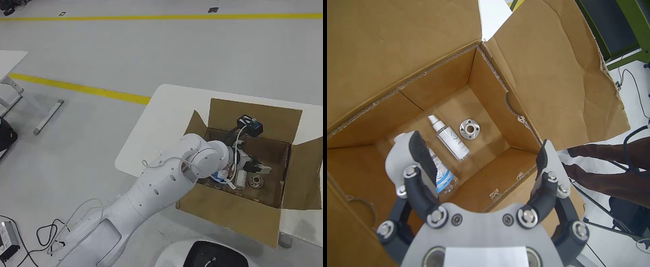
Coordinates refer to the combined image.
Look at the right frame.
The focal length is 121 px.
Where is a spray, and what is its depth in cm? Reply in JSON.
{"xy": [450, 142], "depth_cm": 29.8}
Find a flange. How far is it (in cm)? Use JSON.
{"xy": [469, 128], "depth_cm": 33.5}
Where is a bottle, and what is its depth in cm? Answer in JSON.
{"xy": [444, 177], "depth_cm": 27.0}
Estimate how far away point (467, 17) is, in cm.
14.5
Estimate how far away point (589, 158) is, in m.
1.23
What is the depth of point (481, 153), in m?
0.35
